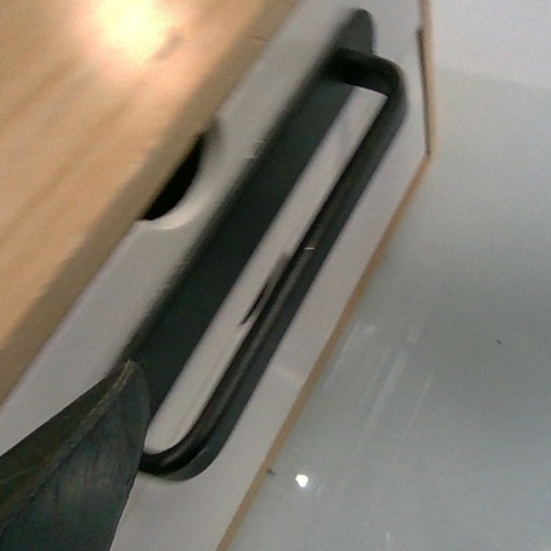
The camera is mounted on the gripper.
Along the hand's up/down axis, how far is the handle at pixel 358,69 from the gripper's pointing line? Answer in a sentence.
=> The up/down offset of the handle at pixel 358,69 from the tool axis, in the tool frame, is 1.0 in up.
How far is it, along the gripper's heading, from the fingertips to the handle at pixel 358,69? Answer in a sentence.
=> Moving straight along its axis, the tool tip reaches the level of the handle at pixel 358,69 after 5.7 in.
